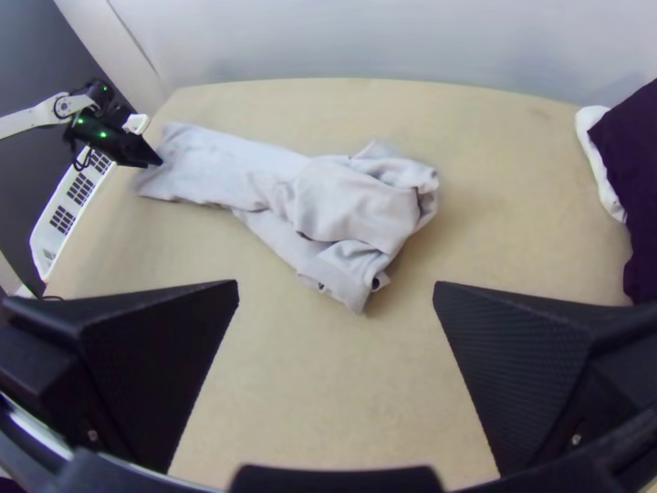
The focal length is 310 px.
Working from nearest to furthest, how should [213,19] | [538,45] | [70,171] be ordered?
1. [538,45]
2. [213,19]
3. [70,171]

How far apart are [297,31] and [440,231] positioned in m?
0.563

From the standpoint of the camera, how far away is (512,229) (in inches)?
11.63

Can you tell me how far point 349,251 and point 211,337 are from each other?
0.215 metres

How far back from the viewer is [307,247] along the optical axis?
323 millimetres

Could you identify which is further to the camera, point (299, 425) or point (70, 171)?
point (70, 171)

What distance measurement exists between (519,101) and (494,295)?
0.438 metres

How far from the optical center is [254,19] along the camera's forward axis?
23.11 inches

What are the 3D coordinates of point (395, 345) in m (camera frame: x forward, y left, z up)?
(0.288, -0.063, -0.097)

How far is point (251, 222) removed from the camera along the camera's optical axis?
377mm

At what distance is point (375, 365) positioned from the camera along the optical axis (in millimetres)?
285

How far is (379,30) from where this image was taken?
503 mm

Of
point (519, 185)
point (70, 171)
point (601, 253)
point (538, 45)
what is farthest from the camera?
point (70, 171)

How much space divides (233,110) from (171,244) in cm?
31.0

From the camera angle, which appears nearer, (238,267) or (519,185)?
(519,185)

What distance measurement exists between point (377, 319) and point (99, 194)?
0.736 m

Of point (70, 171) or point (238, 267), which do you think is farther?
point (70, 171)

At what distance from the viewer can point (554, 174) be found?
11.86 inches

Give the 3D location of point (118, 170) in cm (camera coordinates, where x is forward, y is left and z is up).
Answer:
(65.5, 54.2, 17.7)

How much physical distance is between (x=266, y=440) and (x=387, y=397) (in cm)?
13.4

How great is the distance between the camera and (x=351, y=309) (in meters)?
0.295

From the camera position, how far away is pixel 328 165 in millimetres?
319

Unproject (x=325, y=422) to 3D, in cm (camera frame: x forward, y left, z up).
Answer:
(27.3, 0.4, -17.3)
